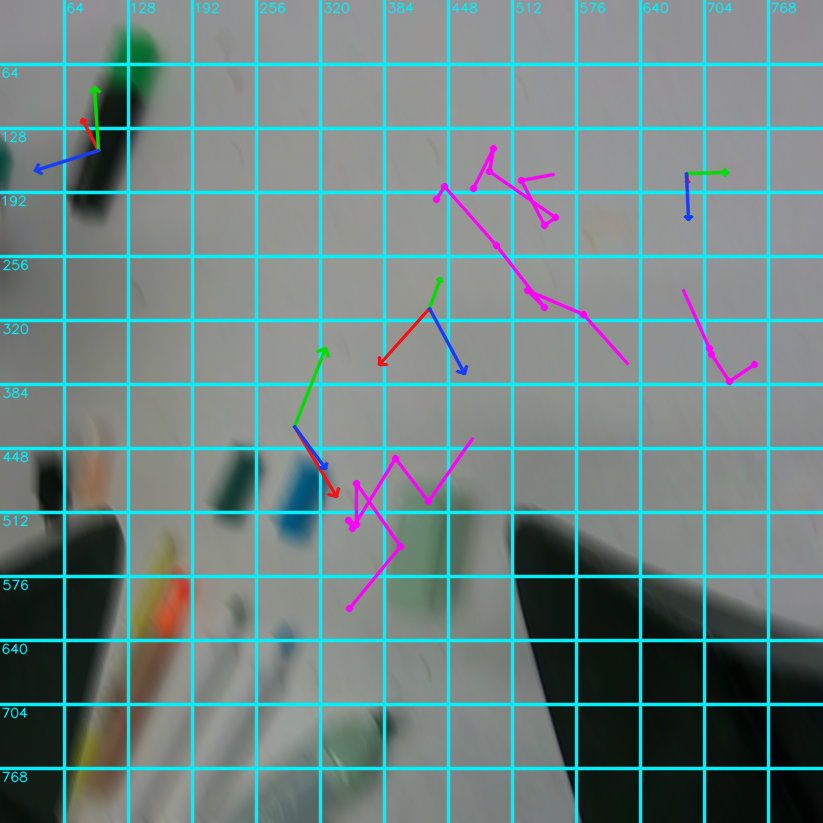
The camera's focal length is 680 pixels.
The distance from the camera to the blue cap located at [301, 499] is 27.5cm.
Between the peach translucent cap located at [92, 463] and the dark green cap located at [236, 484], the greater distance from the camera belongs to the peach translucent cap.
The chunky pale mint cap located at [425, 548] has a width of 2.3cm.
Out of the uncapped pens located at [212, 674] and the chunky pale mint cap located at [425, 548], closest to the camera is the chunky pale mint cap.
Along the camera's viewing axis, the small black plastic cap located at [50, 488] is 34.0cm out.
